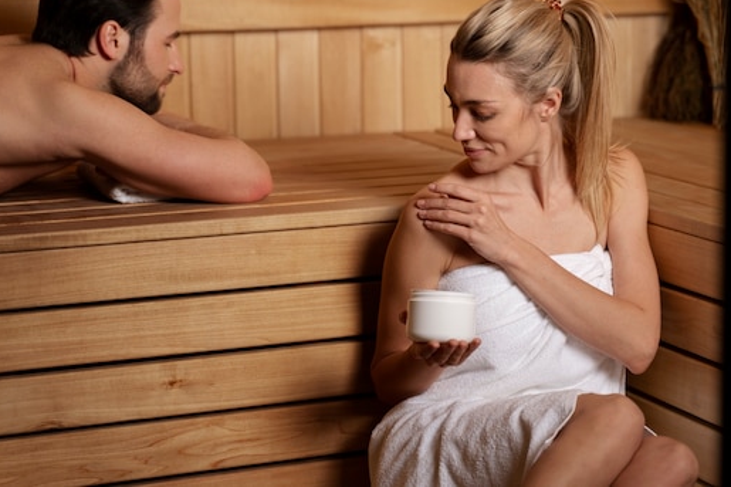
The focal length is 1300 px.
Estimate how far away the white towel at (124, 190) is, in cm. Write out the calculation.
Edges: (78, 165), (157, 202)
Real size ≈ 15.2 cm
Size in the image = √((157 - 78)² + (202 - 165)²) = 87 px
Distance = focal length × real size / size in the image = 1300 × 15.2 / 87 = 227.1 cm
